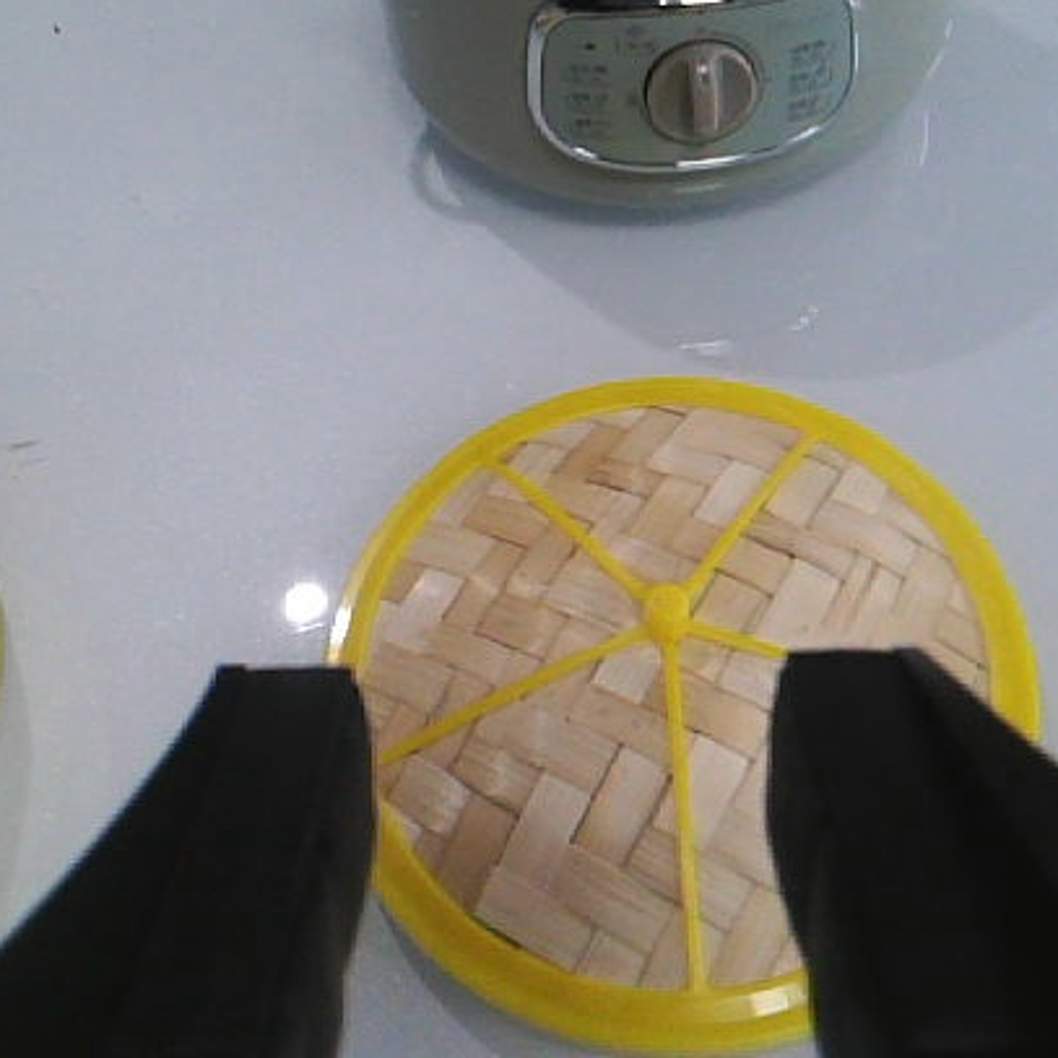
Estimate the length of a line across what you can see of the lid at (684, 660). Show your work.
Actual size ≈ 22.2 cm
Opposite edges: (450, 969), (862, 426)
Size in pixels = √((862 - 450)² + (969 - 426)²) = 682 px
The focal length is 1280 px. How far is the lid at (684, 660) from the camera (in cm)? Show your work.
Depth = focal length · actual size / size in pixels = 1280 · 22.2 / 682 = 41.7 cm
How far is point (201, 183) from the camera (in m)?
0.583
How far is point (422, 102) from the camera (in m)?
0.545
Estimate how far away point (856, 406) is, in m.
0.481
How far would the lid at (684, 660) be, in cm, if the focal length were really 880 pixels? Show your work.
Depth = focal length · actual size / size in pixels = 880 · 22.2 / 682 = 28.6 cm
